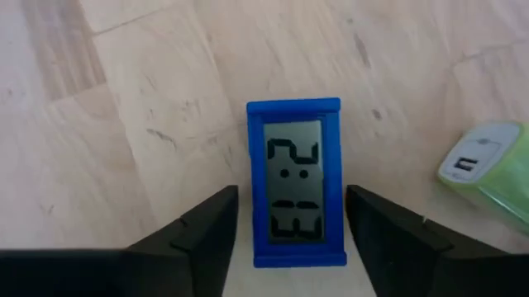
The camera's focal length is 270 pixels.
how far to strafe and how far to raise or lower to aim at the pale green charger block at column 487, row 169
2.5 inches right, then 0.7 inches up
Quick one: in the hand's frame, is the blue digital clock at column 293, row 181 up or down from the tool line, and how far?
0.4 inches up
